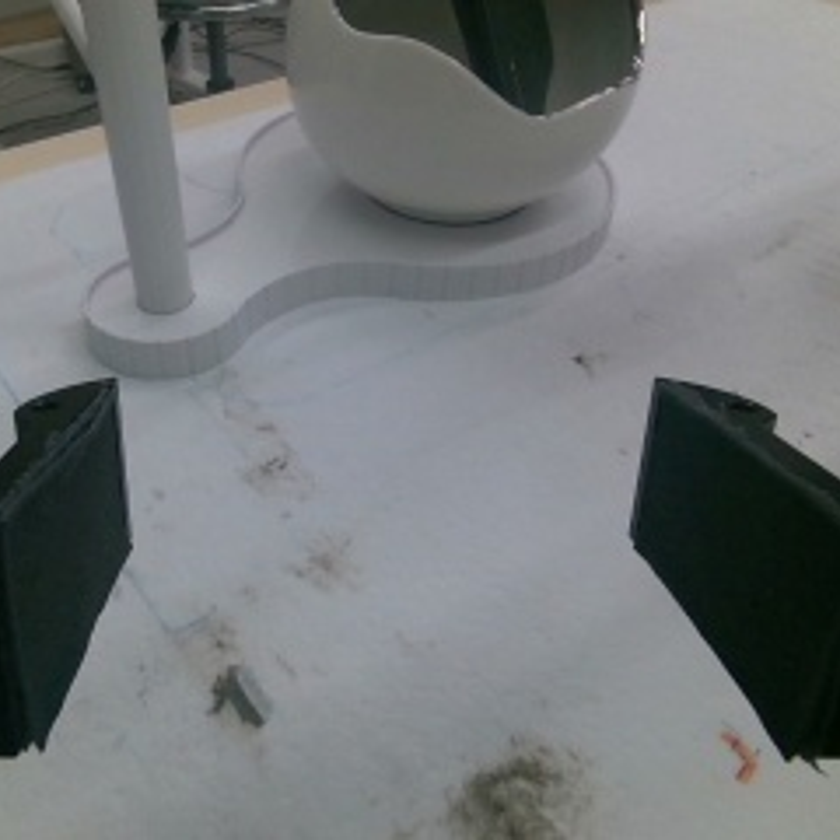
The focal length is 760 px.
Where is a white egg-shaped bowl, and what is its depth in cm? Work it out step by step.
Location: (421, 134)
Opposite edges: (299, 112), (624, 112)
Size in the image = 624 - 299 = 325 px
True size ≈ 11.7 cm
Depth = focal length * true size / size in the image = 760 * 11.7 / 325 = 27.4 cm
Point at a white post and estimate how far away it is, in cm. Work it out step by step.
Location: (138, 40)
Opposite edges: (112, 159), (171, 151)
Size in the image = sqrt((171 - 112)^2 + (159 - 151)^2) = 60 px
True size ≈ 1.8 cm
Depth = focal length * true size / size in the image = 760 * 1.8 / 60 = 22.8 cm
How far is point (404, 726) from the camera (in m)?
0.17
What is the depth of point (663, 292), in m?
0.30
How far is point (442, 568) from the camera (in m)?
0.21
